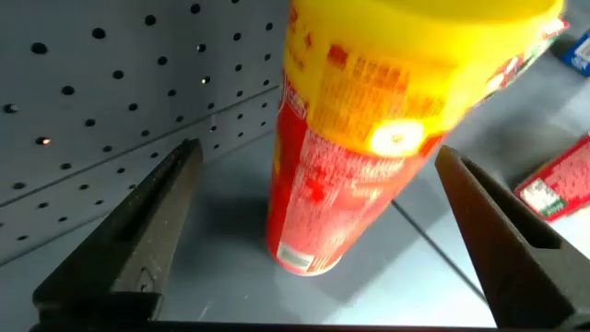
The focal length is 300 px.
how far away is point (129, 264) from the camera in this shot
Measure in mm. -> Approximately 71 millimetres.
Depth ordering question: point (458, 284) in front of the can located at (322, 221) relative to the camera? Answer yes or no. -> No.
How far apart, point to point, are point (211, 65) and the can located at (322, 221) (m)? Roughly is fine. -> They're about 0.12 metres apart.
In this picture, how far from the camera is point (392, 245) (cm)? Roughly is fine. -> Around 25 centimetres.
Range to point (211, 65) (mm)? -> 187 millimetres or so.
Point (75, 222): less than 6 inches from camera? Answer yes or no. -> No.
